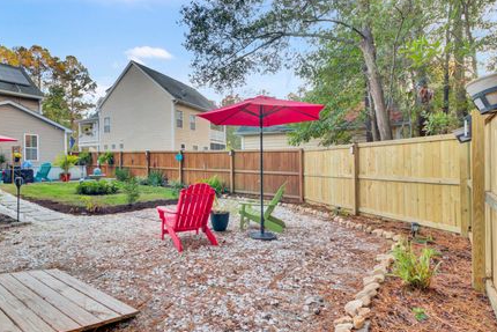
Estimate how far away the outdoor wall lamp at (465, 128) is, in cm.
330.3
